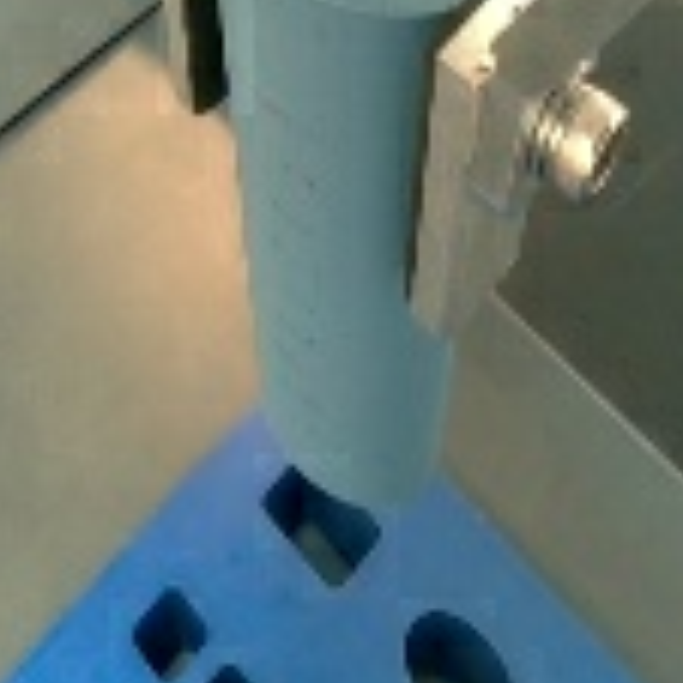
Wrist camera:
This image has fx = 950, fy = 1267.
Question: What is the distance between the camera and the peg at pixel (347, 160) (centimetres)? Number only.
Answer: 13.1

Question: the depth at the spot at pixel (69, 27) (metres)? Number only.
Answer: 0.560

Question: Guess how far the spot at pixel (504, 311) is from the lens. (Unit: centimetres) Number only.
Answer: 49.2

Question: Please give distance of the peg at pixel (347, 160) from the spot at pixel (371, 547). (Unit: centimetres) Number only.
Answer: 28.3

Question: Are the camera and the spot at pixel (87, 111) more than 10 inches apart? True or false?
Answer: True.

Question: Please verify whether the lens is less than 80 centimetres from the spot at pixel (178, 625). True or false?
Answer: True.

